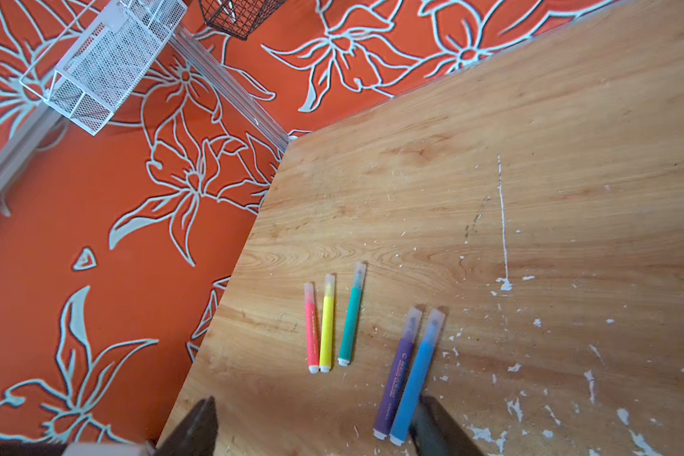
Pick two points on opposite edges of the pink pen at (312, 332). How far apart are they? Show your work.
Actual span: about 13.4 cm
Opposite edges: (310, 283), (314, 373)
Span in pixels = sqrt((314 - 310)^2 + (373 - 283)^2) = 90 px
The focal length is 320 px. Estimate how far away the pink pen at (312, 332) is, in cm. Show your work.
Depth = focal length * actual span / span in pixels = 320 * 13.4 / 90 = 47.6 cm
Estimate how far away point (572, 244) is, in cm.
30.6
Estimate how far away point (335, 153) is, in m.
0.69
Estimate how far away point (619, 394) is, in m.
0.24
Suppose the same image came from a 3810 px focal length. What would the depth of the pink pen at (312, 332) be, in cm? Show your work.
Depth = focal length * actual span / span in pixels = 3810 * 13.4 / 90 = 567.3 cm
